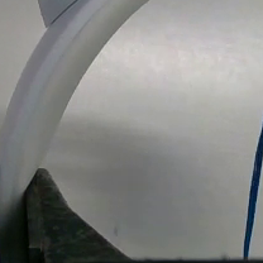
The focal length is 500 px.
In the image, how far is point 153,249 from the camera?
33.5cm

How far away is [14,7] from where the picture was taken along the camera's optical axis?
0.319 m

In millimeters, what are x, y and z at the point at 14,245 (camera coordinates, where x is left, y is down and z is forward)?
(30, 30, 125)

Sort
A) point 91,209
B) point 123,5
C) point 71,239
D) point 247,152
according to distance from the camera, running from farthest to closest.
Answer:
point 247,152 → point 91,209 → point 123,5 → point 71,239

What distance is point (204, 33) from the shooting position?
1.152ft

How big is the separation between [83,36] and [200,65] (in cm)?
23.7

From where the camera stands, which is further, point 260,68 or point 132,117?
point 260,68

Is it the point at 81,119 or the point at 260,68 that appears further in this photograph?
the point at 260,68

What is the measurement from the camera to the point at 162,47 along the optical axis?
1.126 feet

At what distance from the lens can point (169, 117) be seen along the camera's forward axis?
34.2 cm

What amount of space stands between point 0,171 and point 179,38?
0.243 meters

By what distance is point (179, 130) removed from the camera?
34.4cm

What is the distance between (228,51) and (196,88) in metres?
0.034

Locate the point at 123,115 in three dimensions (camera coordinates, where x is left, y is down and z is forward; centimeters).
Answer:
(0.6, -1.1, 33.4)

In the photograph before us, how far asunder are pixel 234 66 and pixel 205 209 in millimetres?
99

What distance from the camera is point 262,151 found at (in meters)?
0.358

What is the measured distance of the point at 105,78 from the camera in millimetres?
332

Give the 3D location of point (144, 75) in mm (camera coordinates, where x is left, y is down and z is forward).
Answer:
(-8, -38, 339)

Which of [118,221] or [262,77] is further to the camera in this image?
[262,77]

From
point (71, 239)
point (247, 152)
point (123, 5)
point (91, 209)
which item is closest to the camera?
point (71, 239)

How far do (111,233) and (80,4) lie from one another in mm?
229

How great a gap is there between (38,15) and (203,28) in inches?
4.42

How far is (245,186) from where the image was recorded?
353 mm
